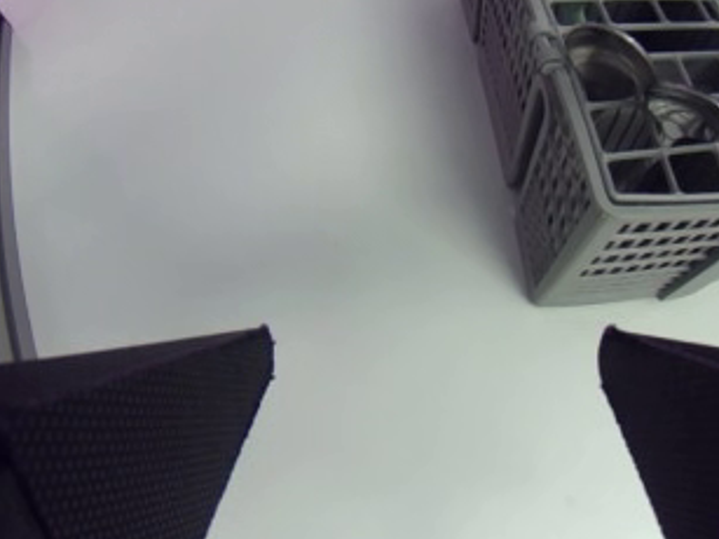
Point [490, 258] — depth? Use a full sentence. Looking through the camera, point [490, 258] is about 25.0cm away.
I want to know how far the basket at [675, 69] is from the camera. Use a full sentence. The basket at [675, 69] lies at roughly 13.8cm from the camera.
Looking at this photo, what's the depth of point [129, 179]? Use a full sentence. The z-distance from the camera to point [129, 179] is 29.0cm.
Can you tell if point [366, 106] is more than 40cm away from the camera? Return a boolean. False
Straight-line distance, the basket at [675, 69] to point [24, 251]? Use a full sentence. The vector from the basket at [675, 69] to point [24, 251] has a length of 34.8cm.
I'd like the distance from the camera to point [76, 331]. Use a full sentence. From the viewpoint of this photo, point [76, 331] is 26.5cm away.
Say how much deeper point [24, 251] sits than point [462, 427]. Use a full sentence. From the viewpoint, point [24, 251] is farther than point [462, 427] by approximately 5.9cm.
